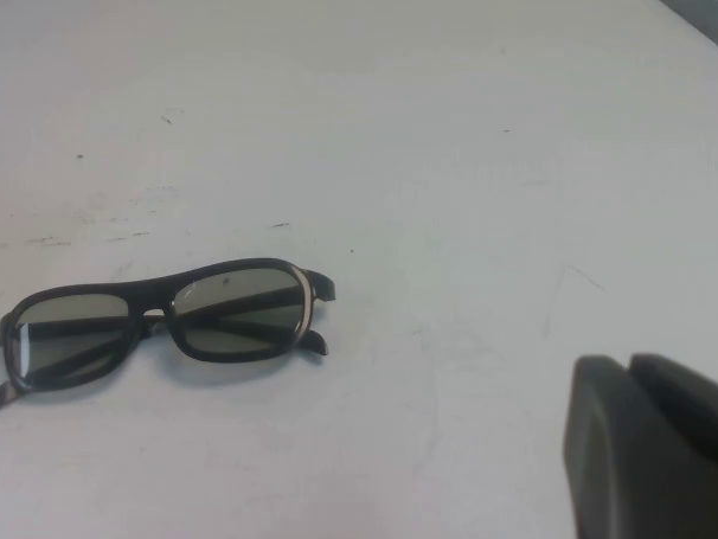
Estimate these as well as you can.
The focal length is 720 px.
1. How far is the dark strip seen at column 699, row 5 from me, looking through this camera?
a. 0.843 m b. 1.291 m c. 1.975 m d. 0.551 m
d
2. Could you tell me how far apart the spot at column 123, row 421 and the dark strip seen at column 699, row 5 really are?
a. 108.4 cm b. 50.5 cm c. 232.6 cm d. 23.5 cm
b
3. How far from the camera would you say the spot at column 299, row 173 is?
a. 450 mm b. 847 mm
a
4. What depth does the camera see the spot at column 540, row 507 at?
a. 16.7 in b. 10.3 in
b
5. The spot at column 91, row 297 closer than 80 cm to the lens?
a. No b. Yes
b
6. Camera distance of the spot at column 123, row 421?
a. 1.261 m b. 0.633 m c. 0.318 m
c
